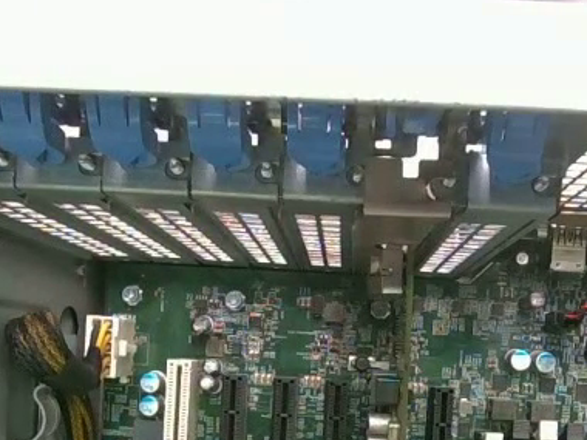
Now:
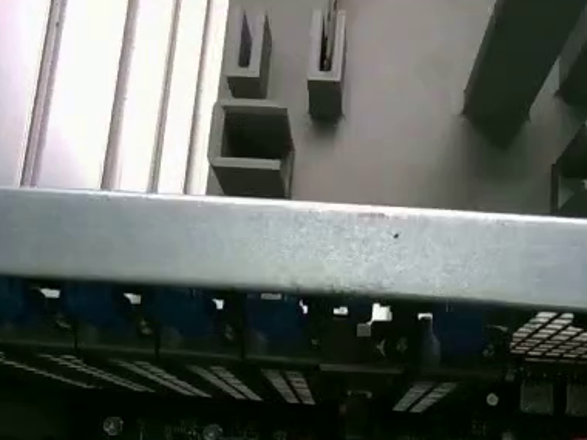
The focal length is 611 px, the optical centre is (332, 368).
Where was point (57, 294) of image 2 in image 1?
[79, 132]
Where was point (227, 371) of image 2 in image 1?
[259, 220]
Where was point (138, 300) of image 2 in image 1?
[166, 137]
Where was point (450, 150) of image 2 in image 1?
out of view
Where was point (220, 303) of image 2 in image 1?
[255, 138]
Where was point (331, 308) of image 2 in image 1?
[373, 141]
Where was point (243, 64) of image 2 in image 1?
out of view
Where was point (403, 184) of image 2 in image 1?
hidden
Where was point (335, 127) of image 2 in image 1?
out of view
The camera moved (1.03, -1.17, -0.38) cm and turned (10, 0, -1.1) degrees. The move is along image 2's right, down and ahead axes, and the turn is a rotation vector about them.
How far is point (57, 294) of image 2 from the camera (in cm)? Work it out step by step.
Same point in image 1: (79, 132)
Lens distortion: small
Without the rotation = (79, 132) rotated by (-10, 0, 1.1) degrees = (95, 243)
Shift in y = 243 - 294 = -51 px
Pixels from centre = 243 - 368 = -125 px
Depth = (focal length × move down - pixels from centre × move ahead) / shift = (611 × (-1.17) - (-125) × (-0.38)) / (-51) = (-714.87 - 47.5) / (-51) = -762.37 / (-51) = 14.9 cm
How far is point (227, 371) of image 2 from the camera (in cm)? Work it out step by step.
Same point in image 1: (259, 220)
Lens distortion: small
Without the rotation = (259, 220) rotated by (-10, 0, 1.1) degrees = (263, 328)
Shift in y = 328 - 371 = -43 px
Pixels from centre = 328 - 368 = -40 px
Depth = (focal length × move down - pixels from centre × move ahead) / shift = (611 × (-1.17) - (-40) × (-0.38)) / (-43) = (-714.87 - 15.2) / (-43) = -730.07 / (-43) = 17.0 cm
